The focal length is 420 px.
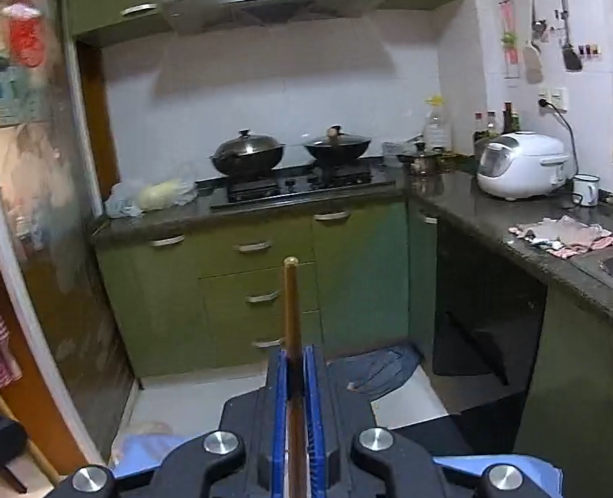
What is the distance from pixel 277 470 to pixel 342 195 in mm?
1567

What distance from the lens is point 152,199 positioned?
5.665ft

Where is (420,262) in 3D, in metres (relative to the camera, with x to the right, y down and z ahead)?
(0.455, 0.054, 1.631)

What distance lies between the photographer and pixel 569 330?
0.75m

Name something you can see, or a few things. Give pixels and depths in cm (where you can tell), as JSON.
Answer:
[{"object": "rice cooker", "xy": [523, 165], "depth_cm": 122.1}, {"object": "darker chopstick", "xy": [293, 328]}]

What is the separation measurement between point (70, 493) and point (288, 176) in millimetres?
1893

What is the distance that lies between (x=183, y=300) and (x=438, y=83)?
1.70 meters

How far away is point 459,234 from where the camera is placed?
1.23m

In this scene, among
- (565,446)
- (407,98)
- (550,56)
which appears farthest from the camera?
(407,98)

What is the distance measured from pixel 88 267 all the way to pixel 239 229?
24.99 inches

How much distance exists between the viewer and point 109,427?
1381 millimetres

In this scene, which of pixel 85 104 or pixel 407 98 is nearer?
pixel 85 104

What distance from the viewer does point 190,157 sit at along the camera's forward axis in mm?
2002

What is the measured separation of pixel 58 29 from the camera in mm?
1328

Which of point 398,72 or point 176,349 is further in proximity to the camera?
point 398,72

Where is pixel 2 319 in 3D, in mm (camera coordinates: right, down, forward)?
(-907, 205, 995)

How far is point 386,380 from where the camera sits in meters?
1.74

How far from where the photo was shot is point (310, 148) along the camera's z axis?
1.80 metres
